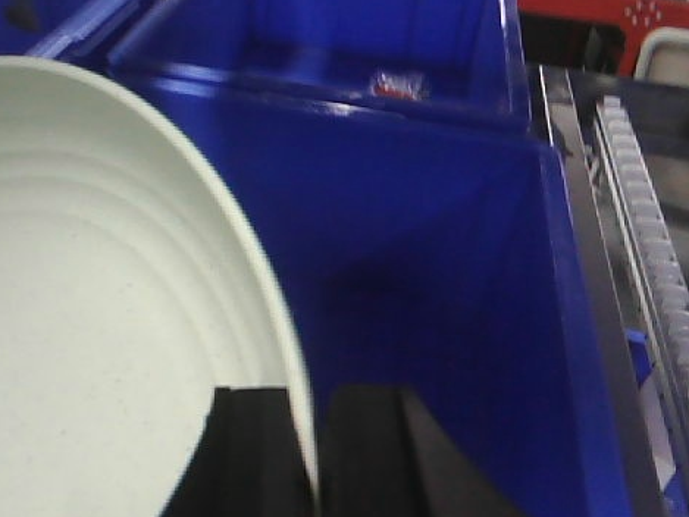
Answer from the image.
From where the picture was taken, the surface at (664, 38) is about 145.1 cm away.
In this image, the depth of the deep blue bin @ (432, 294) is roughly 63.9 cm.
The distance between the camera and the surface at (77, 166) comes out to 16.2 cm.
